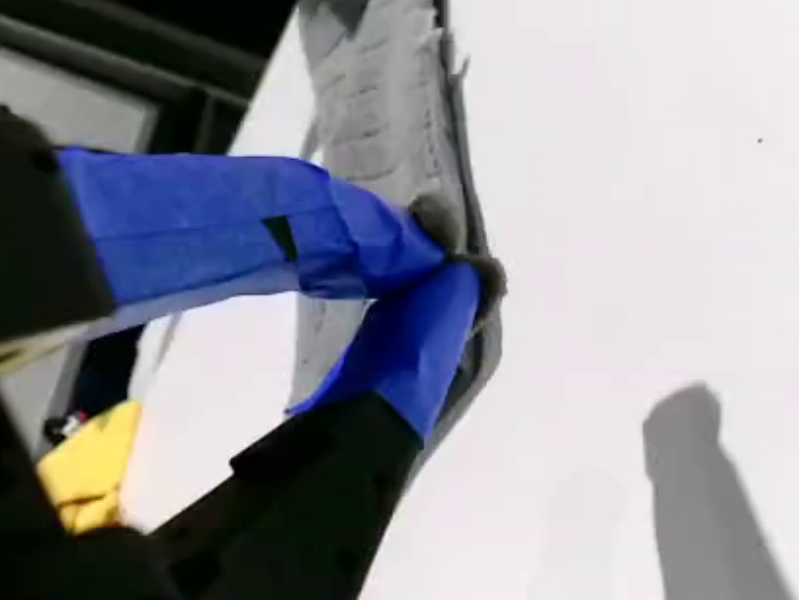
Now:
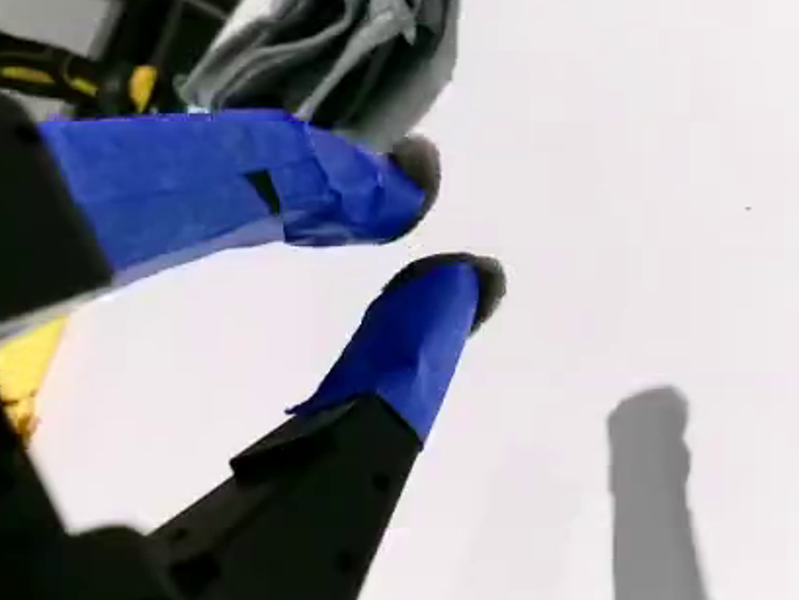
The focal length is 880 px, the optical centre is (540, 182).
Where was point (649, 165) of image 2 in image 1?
[654, 163]
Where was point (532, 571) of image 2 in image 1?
[587, 592]
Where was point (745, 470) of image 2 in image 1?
[782, 450]
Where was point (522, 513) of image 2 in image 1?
[571, 533]
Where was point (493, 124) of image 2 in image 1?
[503, 153]
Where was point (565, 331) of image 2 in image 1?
[592, 342]
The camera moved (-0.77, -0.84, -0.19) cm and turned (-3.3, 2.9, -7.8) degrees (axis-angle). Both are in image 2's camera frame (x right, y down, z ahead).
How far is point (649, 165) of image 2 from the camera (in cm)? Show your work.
In image 1: (654, 163)
Lens distortion: small
With the camera's turn undone = (654, 163) rotated by (3.3, -2.9, 7.8) degrees = (614, 125)
Disparity in y = 125 − 165 = -40 px
Pixels from centre = 125 − 182 = -57 px
Depth = (focal length × move down − pixels from centre × move ahead) / disparity = (880 × (-0.84) − (-57) × (-0.19)) / (-40) = (-739.2 − 10.83) / (-40) = -750.03 / (-40) = 18.8 cm
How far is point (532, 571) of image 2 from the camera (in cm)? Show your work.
In image 1: (587, 592)
Lens distortion: small
With the camera's turn undone = (587, 592) rotated by (3.3, -2.9, 7.8) degrees = (491, 532)
Disparity in x = 491 − 532 = -41 px
Pixels from centre = 491 − 540 = -49 px
Depth = (focal length × move right − pixels from centre × move ahead) / disparity = (880 × (-0.77) − (-49) × (-0.19)) / (-41) = (-677.6 − 9.31) / (-41) = -686.91 / (-41) = 16.8 cm
